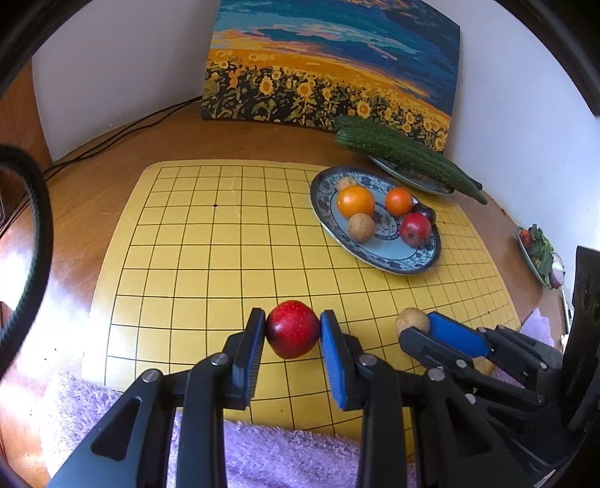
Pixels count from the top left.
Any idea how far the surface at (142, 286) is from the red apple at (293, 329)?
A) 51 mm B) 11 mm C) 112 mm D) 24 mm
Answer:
C) 112 mm
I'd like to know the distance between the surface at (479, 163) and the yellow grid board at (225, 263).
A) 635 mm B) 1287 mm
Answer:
A) 635 mm
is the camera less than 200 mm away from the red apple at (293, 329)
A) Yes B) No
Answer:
A) Yes
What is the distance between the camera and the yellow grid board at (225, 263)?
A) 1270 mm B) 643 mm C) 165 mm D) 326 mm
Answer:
C) 165 mm
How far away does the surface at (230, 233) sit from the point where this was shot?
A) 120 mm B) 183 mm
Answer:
B) 183 mm
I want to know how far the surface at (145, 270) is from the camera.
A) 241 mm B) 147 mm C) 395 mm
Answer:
B) 147 mm
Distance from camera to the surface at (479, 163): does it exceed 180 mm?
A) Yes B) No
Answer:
A) Yes
